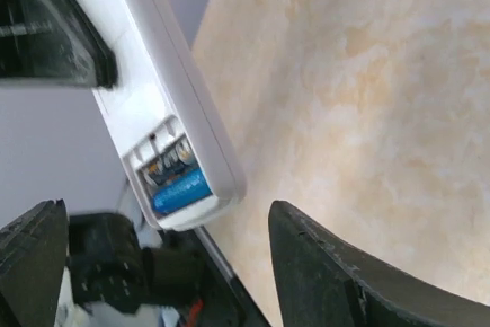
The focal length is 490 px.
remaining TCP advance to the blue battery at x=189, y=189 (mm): 13
